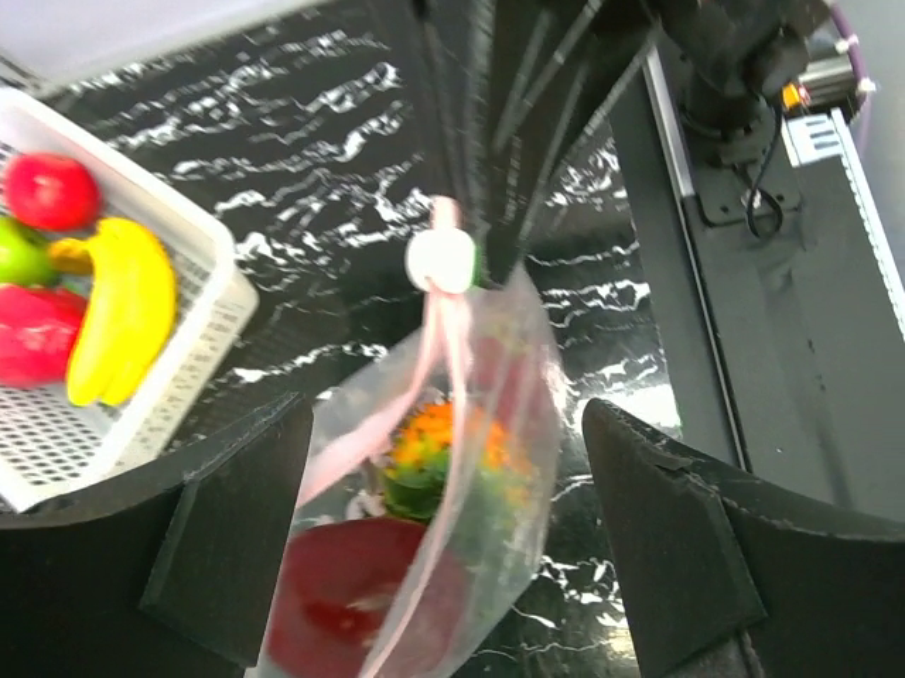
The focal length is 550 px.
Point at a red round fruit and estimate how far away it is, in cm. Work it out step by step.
Pixel: (51, 194)
Opposite edges: (53, 154), (53, 230)
Apparent size = 230 - 154 = 76 px
Real size ≈ 7.3 cm
Depth = focal length × real size / apparent size = 550 × 7.3 / 76 = 52.8 cm
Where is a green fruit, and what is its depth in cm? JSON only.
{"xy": [26, 267], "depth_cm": 51.9}
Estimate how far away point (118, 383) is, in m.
0.49
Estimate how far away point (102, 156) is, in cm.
45.9
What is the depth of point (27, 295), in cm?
47.9
